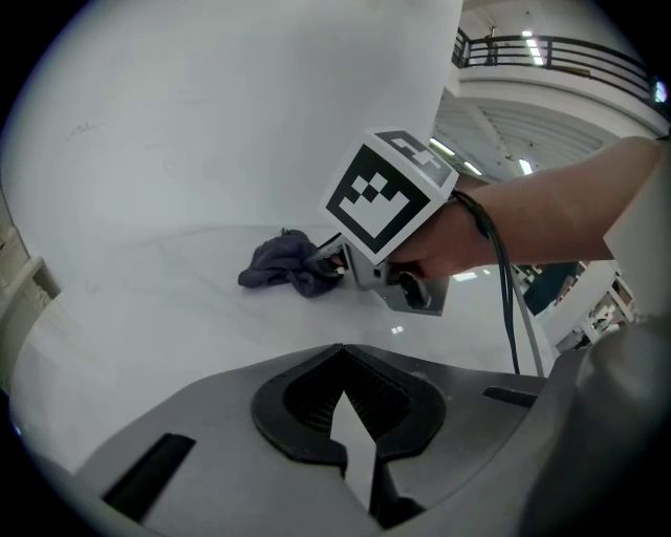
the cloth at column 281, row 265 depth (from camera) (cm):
20.5
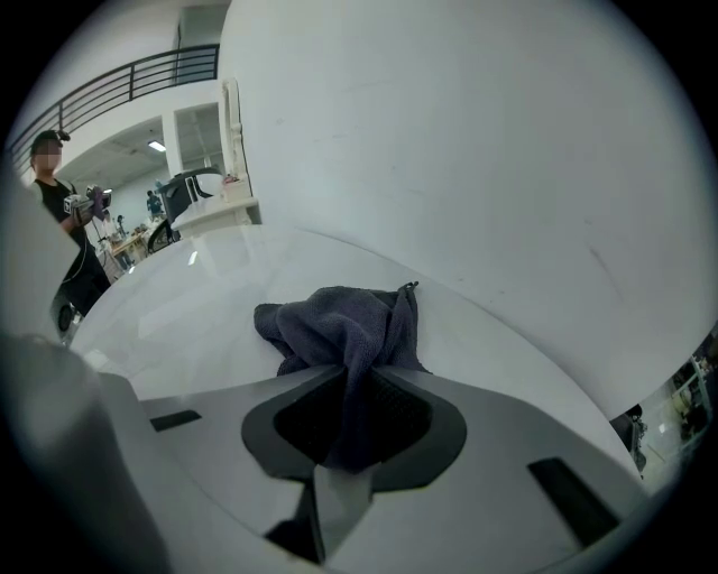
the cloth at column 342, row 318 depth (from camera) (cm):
11.7
